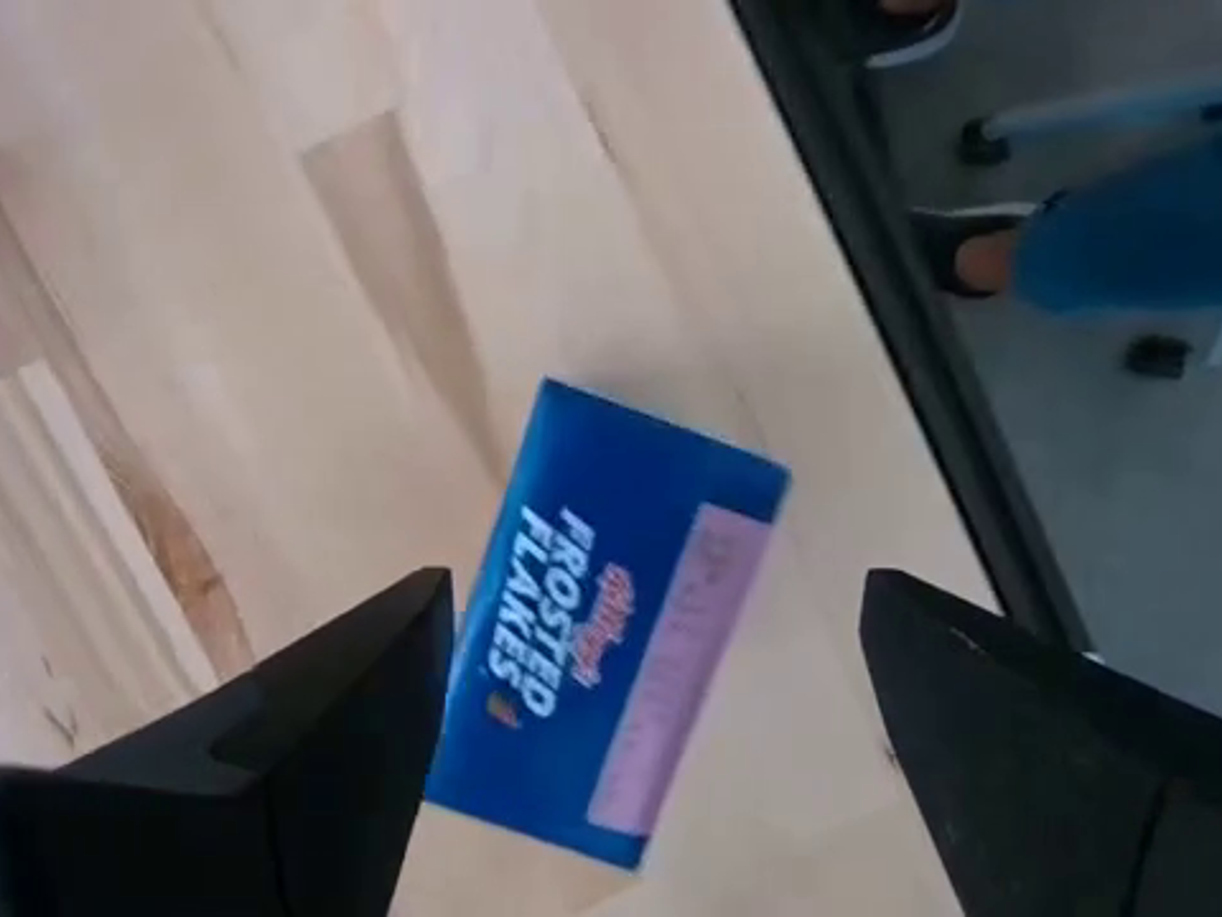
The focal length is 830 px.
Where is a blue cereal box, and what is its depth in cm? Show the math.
Position in the image: (630, 536)
Opposite edges: (526, 832), (668, 423)
Apparent size = sqrt((668 - 526)^2 + (832 - 423)^2) = 433 px
Actual size: about 7.0 cm
Distance from the camera = focal length * actual size / apparent size = 830 * 7.0 / 433 = 13.4 cm
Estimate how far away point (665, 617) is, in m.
0.131
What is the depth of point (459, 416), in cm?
25.1
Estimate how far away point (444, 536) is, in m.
0.254
